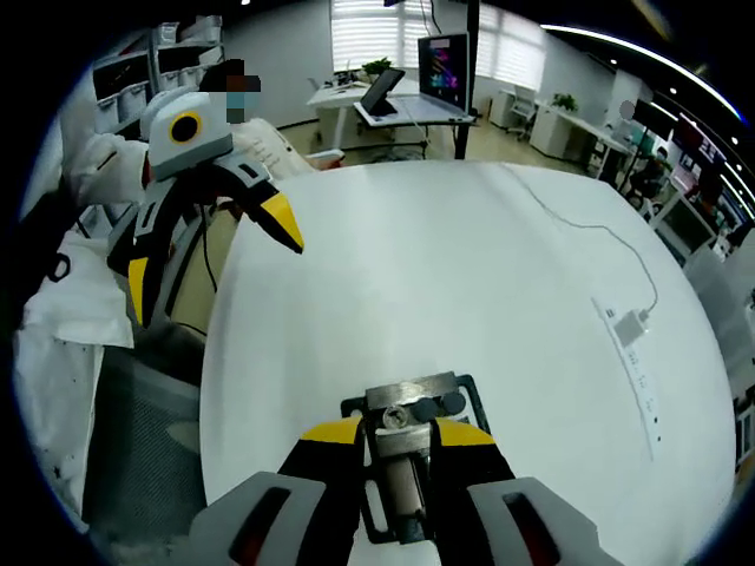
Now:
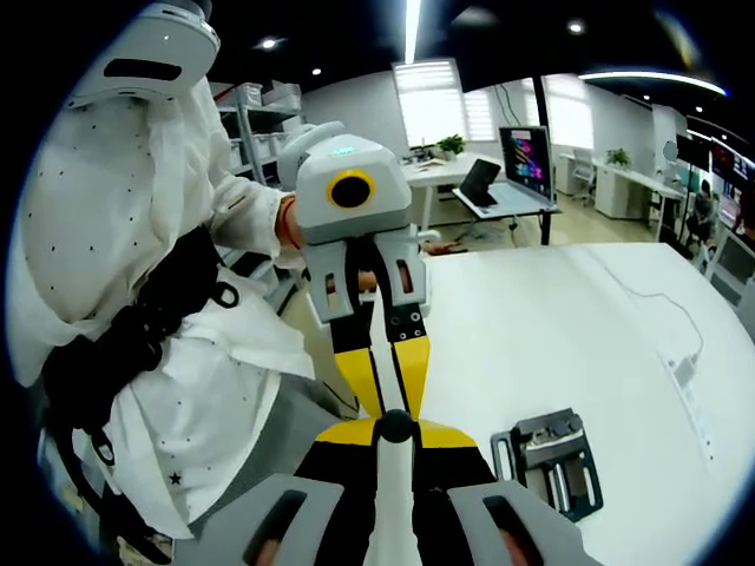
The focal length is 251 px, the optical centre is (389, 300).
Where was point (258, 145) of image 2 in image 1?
[166, 83]
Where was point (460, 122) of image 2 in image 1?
[395, 48]
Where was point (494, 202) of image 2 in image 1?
[394, 111]
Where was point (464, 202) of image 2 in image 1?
[360, 113]
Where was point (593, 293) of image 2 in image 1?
[510, 214]
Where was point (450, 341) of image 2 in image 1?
[306, 269]
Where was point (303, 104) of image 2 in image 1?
[225, 34]
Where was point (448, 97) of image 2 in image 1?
[386, 24]
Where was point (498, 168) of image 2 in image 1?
[403, 74]
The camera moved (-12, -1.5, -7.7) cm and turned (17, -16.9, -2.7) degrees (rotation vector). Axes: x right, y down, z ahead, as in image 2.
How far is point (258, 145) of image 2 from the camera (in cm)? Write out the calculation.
Match in image 1: (166, 83)
Lens distortion: too large to triangulate
Depth by eye ≈ 146.4 cm
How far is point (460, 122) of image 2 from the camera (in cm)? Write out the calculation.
Match in image 1: (395, 48)
Lens distortion: too large to triangulate
Depth by eye ≈ 333.5 cm
